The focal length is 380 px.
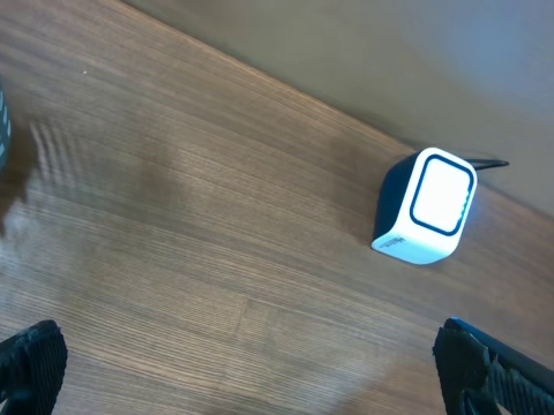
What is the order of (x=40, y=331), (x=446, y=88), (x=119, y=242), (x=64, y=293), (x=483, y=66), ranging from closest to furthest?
(x=40, y=331) < (x=64, y=293) < (x=119, y=242) < (x=483, y=66) < (x=446, y=88)

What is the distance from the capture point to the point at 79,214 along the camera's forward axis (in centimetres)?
36.1

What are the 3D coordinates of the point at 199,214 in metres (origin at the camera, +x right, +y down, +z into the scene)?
(-0.086, 0.008, 0.408)

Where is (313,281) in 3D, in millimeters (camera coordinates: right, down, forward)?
(41, 86, 437)

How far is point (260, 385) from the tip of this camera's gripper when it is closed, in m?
0.323

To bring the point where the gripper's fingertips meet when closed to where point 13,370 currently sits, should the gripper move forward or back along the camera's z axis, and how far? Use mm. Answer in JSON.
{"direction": "back", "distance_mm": 23}

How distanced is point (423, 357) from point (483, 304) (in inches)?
5.06

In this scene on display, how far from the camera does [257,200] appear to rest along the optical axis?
440mm

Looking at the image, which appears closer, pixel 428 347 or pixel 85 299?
pixel 85 299

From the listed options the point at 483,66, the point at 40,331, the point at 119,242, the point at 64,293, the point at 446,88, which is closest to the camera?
the point at 40,331

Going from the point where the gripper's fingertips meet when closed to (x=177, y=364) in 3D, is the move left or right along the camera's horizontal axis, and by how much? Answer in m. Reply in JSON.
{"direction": "left", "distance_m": 0.090}

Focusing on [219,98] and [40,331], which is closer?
[40,331]

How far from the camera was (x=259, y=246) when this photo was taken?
1.392 feet

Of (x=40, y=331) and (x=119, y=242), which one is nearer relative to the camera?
(x=40, y=331)

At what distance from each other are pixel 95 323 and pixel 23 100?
0.792 feet

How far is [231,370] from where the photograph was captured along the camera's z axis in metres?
0.374

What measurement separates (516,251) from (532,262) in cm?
3.3

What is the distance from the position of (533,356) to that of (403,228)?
29.3 cm

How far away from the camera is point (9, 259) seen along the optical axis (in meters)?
0.327

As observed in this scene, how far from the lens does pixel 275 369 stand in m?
0.391

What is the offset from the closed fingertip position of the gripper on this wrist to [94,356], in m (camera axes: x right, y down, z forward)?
(-0.161, 0.103, 0.236)

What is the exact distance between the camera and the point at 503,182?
1.912 ft

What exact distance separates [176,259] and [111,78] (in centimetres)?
22.0

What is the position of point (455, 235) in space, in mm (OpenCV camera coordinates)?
(208, 33, 450)

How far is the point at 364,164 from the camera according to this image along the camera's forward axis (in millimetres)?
515

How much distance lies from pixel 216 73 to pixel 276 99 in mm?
84

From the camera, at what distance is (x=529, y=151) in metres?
0.510
